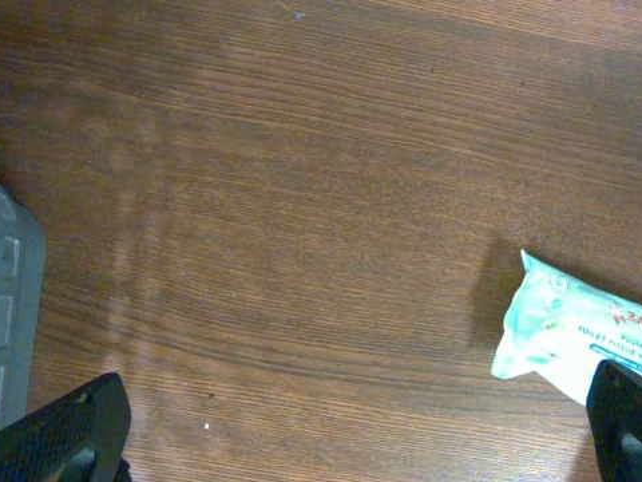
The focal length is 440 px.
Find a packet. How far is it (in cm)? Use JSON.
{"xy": [575, 327], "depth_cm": 26.5}
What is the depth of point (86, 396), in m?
0.078
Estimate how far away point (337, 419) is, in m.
0.283
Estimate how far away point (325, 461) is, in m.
0.279
